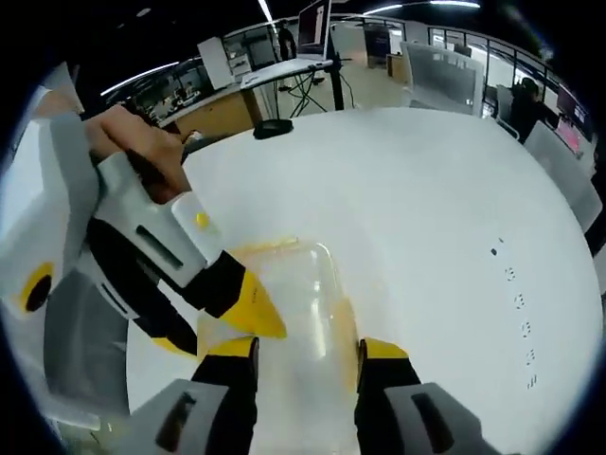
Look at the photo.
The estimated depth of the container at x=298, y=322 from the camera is 7.6 inches.
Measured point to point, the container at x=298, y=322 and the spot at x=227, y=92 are 68.6 inches apart.
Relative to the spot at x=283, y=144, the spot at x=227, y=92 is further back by 31.2 inches.
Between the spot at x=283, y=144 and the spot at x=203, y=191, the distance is 7.8 inches.
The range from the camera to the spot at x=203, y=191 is 14.4 inches.
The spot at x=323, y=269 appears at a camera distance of 8.8 inches.
